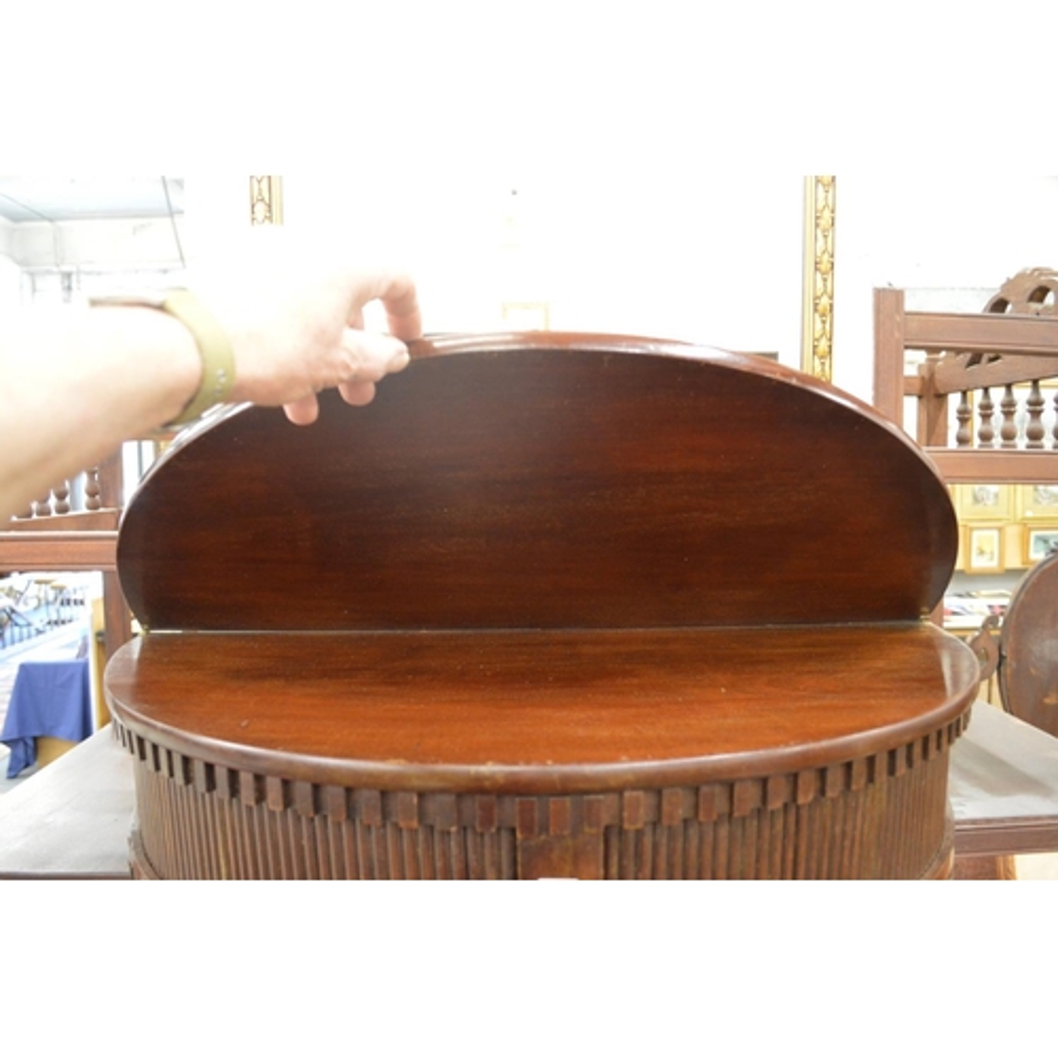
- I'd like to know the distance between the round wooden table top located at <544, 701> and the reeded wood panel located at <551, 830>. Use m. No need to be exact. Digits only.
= 0.13
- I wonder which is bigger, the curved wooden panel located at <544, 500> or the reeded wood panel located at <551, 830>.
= curved wooden panel
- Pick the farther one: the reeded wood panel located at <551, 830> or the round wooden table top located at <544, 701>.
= round wooden table top
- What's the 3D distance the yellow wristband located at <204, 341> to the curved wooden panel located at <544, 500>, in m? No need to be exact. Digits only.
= 0.34
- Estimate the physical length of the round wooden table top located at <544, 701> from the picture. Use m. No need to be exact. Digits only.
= 0.61
